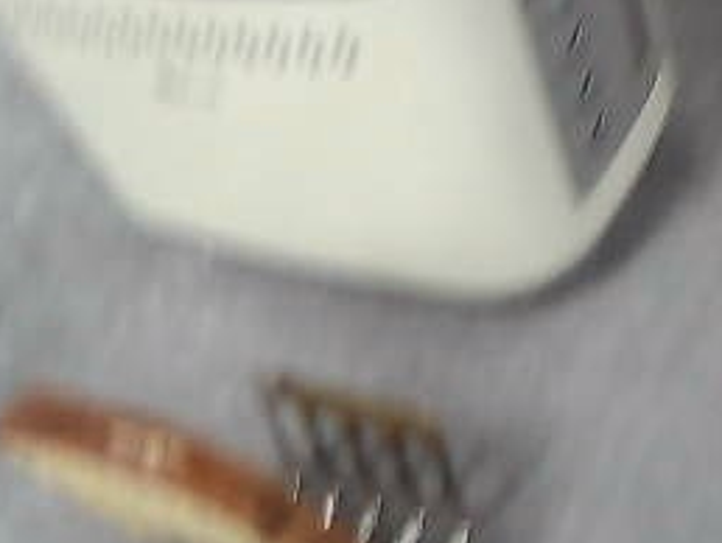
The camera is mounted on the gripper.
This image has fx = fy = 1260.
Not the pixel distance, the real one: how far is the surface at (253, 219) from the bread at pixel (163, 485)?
21.2 centimetres

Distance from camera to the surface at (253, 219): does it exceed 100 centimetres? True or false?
false

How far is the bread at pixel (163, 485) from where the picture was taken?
33.3 centimetres

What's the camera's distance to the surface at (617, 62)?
46.8 centimetres

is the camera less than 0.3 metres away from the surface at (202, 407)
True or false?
false

